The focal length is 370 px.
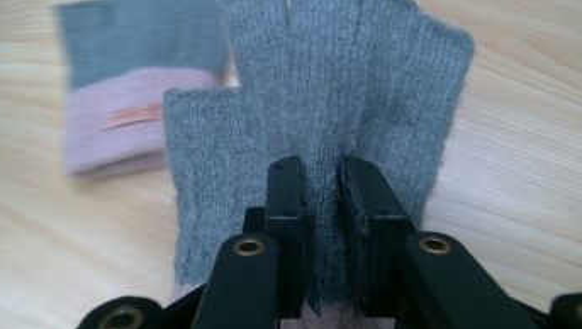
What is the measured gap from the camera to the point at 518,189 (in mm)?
183

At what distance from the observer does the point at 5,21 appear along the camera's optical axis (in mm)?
243

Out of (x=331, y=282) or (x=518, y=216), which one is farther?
(x=518, y=216)

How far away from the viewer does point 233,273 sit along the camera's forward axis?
0.06 metres

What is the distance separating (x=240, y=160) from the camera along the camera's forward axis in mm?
131

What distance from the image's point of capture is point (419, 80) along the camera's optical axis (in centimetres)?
12.9

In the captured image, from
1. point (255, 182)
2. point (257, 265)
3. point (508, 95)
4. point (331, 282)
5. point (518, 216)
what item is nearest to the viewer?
point (257, 265)

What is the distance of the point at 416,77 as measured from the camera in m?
0.13

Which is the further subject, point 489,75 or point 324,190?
point 489,75

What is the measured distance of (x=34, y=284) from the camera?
18.1 cm

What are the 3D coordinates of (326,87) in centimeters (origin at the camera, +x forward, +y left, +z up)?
(11.9, -1.1, 2.5)

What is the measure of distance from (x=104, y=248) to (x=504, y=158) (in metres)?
0.21

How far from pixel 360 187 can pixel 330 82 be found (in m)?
0.05

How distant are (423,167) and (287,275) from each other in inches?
2.86

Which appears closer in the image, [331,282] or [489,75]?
[331,282]

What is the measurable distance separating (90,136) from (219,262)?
15.4cm

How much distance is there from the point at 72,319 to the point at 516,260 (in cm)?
21.1

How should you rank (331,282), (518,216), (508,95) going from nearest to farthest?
(331,282)
(518,216)
(508,95)

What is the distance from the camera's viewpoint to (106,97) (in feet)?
0.64

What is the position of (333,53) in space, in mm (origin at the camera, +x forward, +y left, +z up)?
(122, -14, 37)

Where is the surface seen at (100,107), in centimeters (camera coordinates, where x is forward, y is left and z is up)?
(19.3, 10.0, 3.0)

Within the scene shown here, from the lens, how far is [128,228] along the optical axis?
0.19 m

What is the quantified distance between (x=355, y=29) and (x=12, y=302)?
0.661 feet
